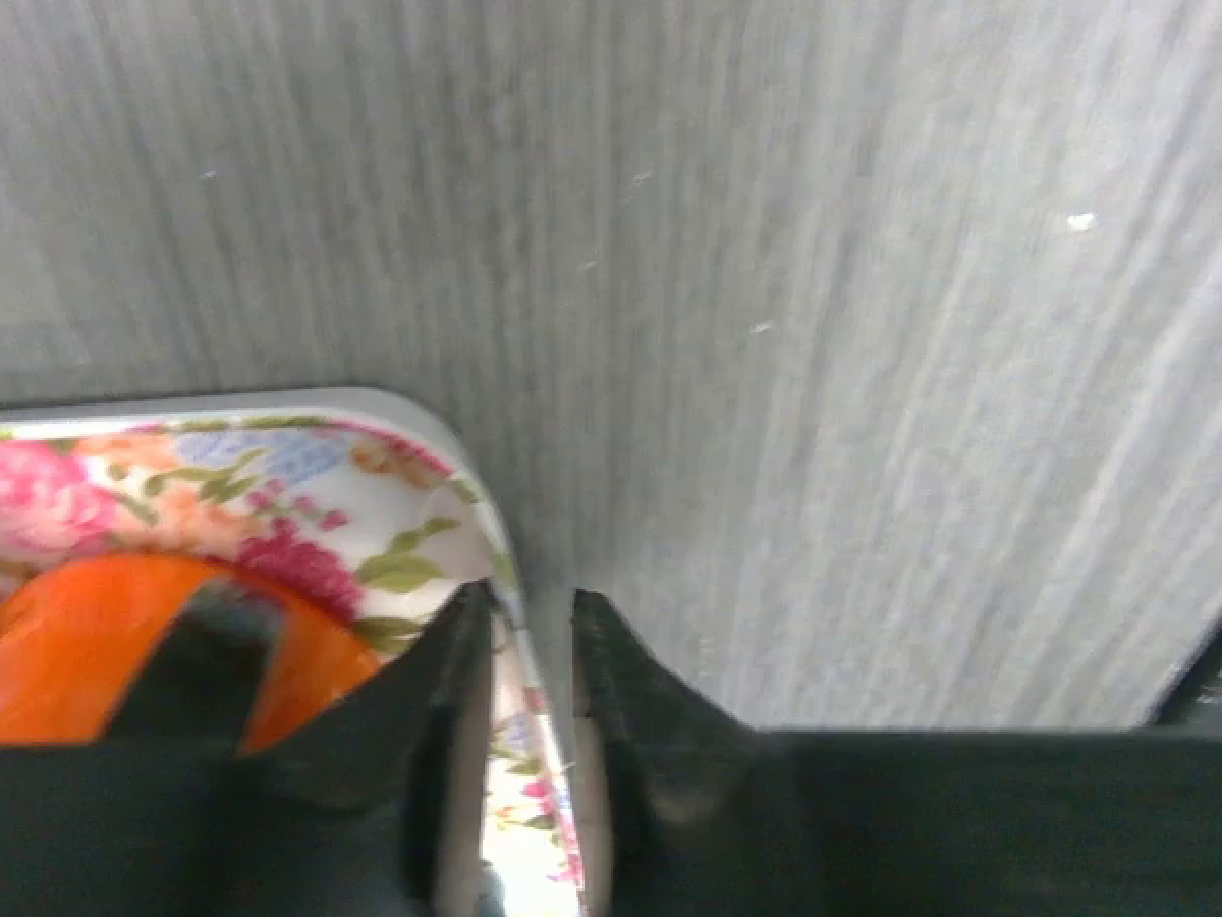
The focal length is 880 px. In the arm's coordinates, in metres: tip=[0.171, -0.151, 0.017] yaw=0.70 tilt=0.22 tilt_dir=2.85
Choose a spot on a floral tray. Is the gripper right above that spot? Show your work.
Floral tray: pixel (292, 469)
Going straight down, the gripper lands at: (535, 566)
Gap right in the picture ≈ -0.040 m
Gap up in the picture ≈ 0.021 m
Picture right, in the arm's axes = (cos(yaw), sin(yaw)) = (cos(0.70), sin(0.70)) = (0.765, 0.644)
Picture up, in the arm's axes = (-sin(yaw), cos(yaw)) = (-0.644, 0.765)
Move = gap right · picture right + gap up · picture up = -0.040 · (0.765, 0.644) + 0.021 · (-0.644, 0.765) = (-0.044, -0.010) m
Goal = tip + move = (0.171, -0.151) + (-0.044, -0.010) = (0.127, -0.161) m
Length of the move = √((-0.044)² + (-0.010)²) = 0.045 m
Lined up (within 0.02 m)? 0.045 ≥ 0.02, so no
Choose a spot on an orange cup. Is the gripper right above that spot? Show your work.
Orange cup: pixel (68, 642)
Going straight down, the gripper lands at: (535, 566)
Gap right in the picture ≈ -0.074 m
Gap up in the picture ≈ -0.001 m
Picture right, in the arm's axes = (cos(yaw), sin(yaw)) = (cos(0.70), sin(0.70)) = (0.765, 0.644)
Picture up, in the arm's axes = (-sin(yaw), cos(yaw)) = (-0.644, 0.765)
Move = gap right · picture right + gap up · picture up = -0.074 · (0.765, 0.644) + (-0.001) · (-0.644, 0.765) = (-0.056, -0.048) m
Goal = tip + move = (0.171, -0.151) + (-0.056, -0.048) = (0.115, -0.199) m
Length of the move = √((-0.056)² + (-0.048)²) = 0.074 m
Lined up (within 0.02 m)? 0.074 ≥ 0.02, so no
